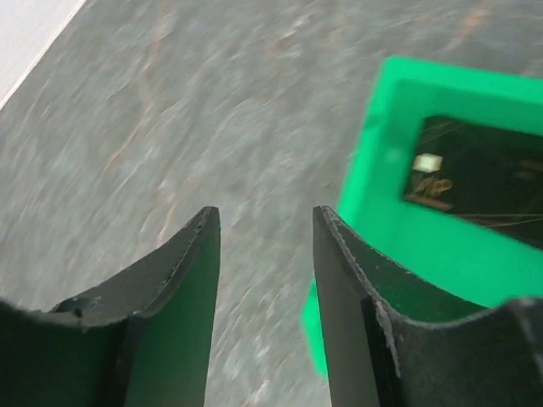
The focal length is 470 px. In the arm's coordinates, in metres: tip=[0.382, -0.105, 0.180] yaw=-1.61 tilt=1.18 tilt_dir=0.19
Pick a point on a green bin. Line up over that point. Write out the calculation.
Green bin: at (477, 263)
Where the gripper would land: (398, 242)
Offset right in the image ≈ 0.043 m
Offset up in the image ≈ -0.013 m
Image right, in the arm's axes = (cos(yaw), sin(yaw)) = (cos(-1.61), sin(-1.61)) = (-0.039, -0.999)
Image up, in the arm's axes = (-sin(yaw), cos(yaw)) = (0.999, -0.039)
Move = offset right · image right + offset up · image up = 0.043 · (-0.039, -0.999) + (-0.013) · (0.999, -0.039) = (-0.015, -0.042) m
Goal = tip + move = (0.382, -0.105) + (-0.015, -0.042) = (0.367, -0.147) m
Distance to move = √((-0.015)² + (-0.042)²) = 0.045 m
Already lined up (within 0.02 m)? 0.045 ≥ 0.02, so no
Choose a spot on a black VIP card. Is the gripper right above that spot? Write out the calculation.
Black VIP card: at (506, 179)
Where the gripper would land: (398, 242)
Offset right in the image ≈ 0.063 m
Offset up in the image ≈ 0.031 m
Image right, in the arm's axes = (cos(yaw), sin(yaw)) = (cos(-1.61), sin(-1.61)) = (-0.039, -0.999)
Image up, in the arm's axes = (-sin(yaw), cos(yaw)) = (0.999, -0.039)
Move = offset right · image right + offset up · image up = 0.063 · (-0.039, -0.999) + 0.031 · (0.999, -0.039) = (0.029, -0.064) m
Goal = tip + move = (0.382, -0.105) + (0.029, -0.064) = (0.411, -0.169) m
Distance to move = √(0.029² + (-0.064)²) = 0.070 m
Lined up (within 0.02 m)? 0.070 ≥ 0.02, so no
